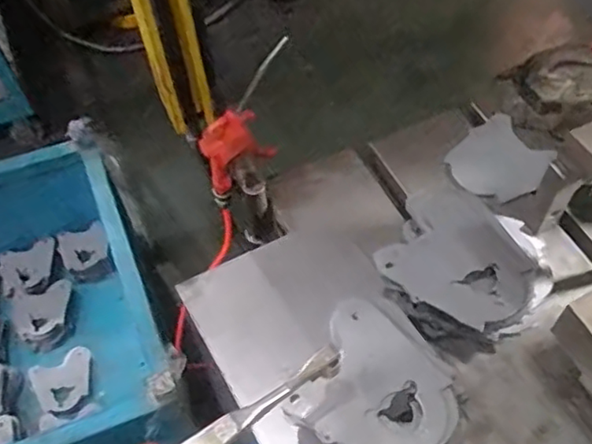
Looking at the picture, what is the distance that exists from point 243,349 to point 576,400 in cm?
35.0

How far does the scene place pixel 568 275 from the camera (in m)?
0.675

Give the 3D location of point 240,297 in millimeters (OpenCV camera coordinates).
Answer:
(-61, 86, 688)

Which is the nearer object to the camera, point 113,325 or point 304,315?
point 304,315

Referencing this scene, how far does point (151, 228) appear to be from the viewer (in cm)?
186.5

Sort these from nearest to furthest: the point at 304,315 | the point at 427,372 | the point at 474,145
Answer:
the point at 427,372, the point at 304,315, the point at 474,145

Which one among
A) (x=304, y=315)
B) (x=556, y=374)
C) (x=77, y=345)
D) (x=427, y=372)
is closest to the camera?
(x=427, y=372)

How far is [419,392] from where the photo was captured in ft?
1.713

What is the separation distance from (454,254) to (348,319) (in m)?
0.128

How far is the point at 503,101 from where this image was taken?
2.765ft

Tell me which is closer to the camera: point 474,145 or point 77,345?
point 474,145

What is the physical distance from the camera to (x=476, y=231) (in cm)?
60.5

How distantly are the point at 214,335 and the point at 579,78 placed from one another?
0.561 m

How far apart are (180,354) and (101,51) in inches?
64.16

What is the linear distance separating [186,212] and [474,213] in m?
1.386

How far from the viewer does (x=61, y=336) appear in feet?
4.953

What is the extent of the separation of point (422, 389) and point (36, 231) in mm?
1338

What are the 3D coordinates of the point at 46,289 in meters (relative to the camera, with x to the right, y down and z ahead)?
(-0.617, 0.173, 1.571)

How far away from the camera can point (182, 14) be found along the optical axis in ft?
2.163

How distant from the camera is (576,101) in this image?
0.774 m

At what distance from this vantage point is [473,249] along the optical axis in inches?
23.69

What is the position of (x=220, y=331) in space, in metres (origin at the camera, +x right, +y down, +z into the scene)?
(-0.080, 0.118, 0.656)
